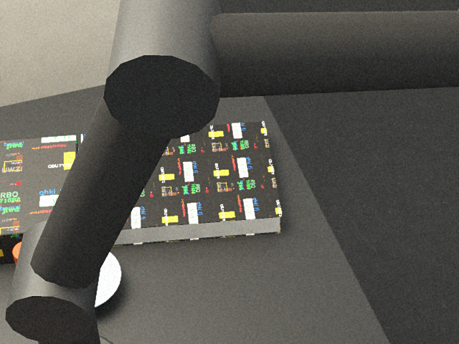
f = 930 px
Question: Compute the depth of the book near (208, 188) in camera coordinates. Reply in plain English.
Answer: Depth: 105.8 centimeters.

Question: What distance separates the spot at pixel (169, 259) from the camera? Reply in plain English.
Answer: The spot at pixel (169, 259) sits about 102.8 centimeters away.

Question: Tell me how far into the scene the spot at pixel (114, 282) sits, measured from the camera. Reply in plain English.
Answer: Roughly 98.7 centimeters.

